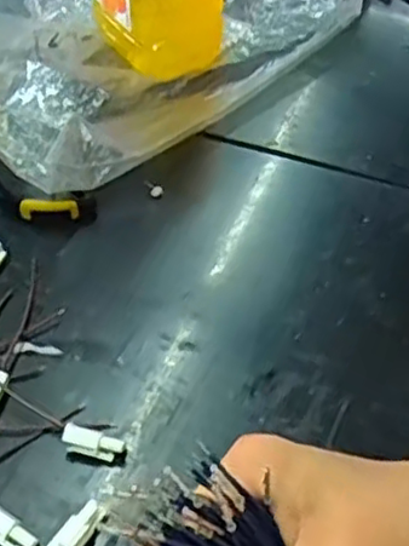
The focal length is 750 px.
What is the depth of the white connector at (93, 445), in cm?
31.2
